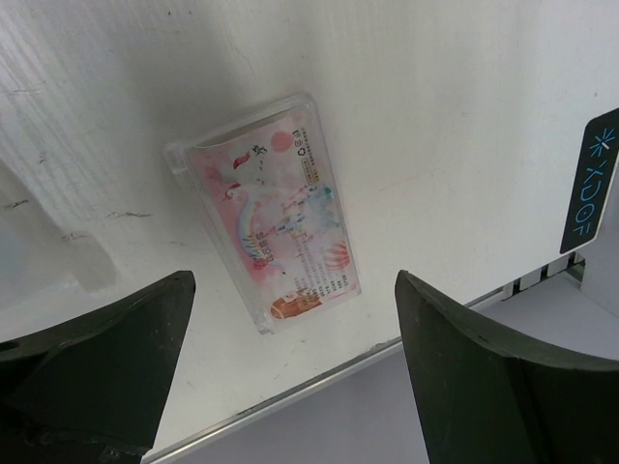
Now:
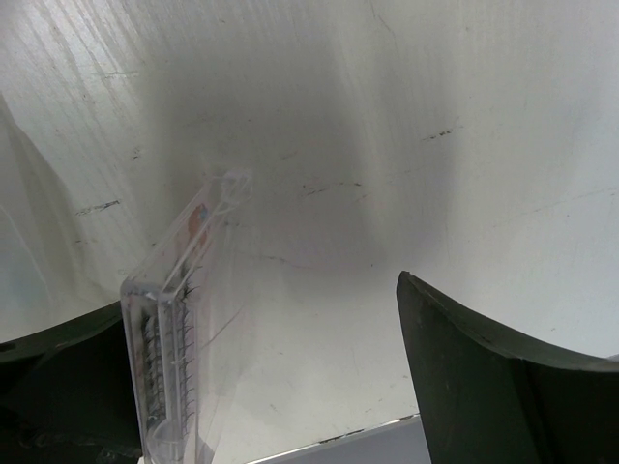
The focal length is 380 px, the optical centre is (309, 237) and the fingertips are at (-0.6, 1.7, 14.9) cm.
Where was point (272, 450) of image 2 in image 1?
[193, 429]
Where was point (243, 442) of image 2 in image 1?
[166, 423]
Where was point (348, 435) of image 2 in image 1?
[265, 405]
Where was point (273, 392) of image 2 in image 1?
[188, 369]
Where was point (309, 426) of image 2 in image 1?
[226, 399]
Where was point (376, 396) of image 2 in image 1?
[282, 362]
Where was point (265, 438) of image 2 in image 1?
[185, 416]
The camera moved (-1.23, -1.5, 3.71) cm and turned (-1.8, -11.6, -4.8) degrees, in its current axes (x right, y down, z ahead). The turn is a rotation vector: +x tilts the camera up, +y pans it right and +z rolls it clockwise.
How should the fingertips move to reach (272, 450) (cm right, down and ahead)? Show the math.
Same point in image 1: (193, 429)
Lens distortion: small
With the camera's turn undone = (193, 429) rotated by (1.8, 11.6, 4.8) degrees = (260, 400)
Disparity in y = 400 - 450 = -50 px
Pixels from centre = 400 - 237 = 163 px
Depth = (focal length * move down - pixels from centre * move ahead) / disparity = (380 * (-1.5) - 163 * 3.71) / (-50) = (-570 - 604.73) / (-50) = -1174.73 / (-50) = 23.5 cm
Right of the camera ≈ -2.4 cm
Down from the camera ≈ 13.3 cm
Offset = (right, down, depth) - fingertips = (-2.4, 13.3, 23.5) - (-0.6, 1.7, 14.9) = (-1.8, 11.6, 8.6) cm
Would closing now pinch that exact spot? no
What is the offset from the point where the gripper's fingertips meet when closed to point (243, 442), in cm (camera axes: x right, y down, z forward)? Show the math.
Same point in image 1: (166, 423)
Lens distortion: small
With the camera's turn undone = (166, 423) rotated by (1.8, 11.6, 4.8) degrees = (237, 390)
Disparity in y = 390 - 442 = -52 px
Pixels from centre = 390 - 237 = 153 px
Depth = (focal length * move down - pixels from centre * move ahead) / disparity = (380 * (-1.5) - 153 * 3.71) / (-52) = (-570 - 567.63) / (-52) = -1137.63 / (-52) = 21.9 cm
Right of the camera = (x - centre x) * depth / focal length = (243 - 309) * 21.9 / 380 = -3.8 cm
Down from the camera = (y - centre y) * depth / focal length = (442 - 237) * 21.9 / 380 = 11.8 cm
Offset = (right, down, depth) - fingertips = (-3.8, 11.8, 21.9) - (-0.6, 1.7, 14.9) = (-3.2, 10.1, 7.0) cm
Would closing now pinch that exact spot? no
